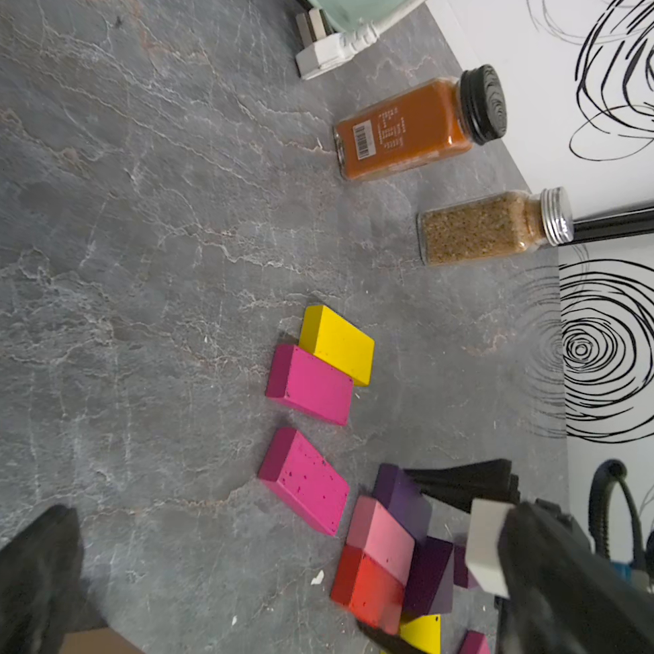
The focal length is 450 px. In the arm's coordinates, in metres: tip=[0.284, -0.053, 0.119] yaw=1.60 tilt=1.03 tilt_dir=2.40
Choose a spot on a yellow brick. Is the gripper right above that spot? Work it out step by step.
Yellow brick: pixel (334, 340)
Spot straight below the gripper: (60, 454)
Gap right in the image ≈ 0.153 m
Gap up in the image ≈ 0.043 m
Image right, in the arm's axes = (cos(yaw), sin(yaw)) = (cos(1.60), sin(1.60)) = (-0.029, 1.000)
Image up, in the arm's axes = (-sin(yaw), cos(yaw)) = (-1.000, -0.029)
Move = gap right · image right + gap up · image up = 0.153 · (-0.029, 1.000) + 0.043 · (-1.000, -0.029) = (-0.047, 0.152) m
Target = tip + move = (0.284, -0.053) + (-0.047, 0.152) = (0.237, 0.099) m
Distance to move = √((-0.047)² + 0.152²) = 0.159 m
Lined up (within 0.02 m)? 0.159 ≥ 0.02, so no
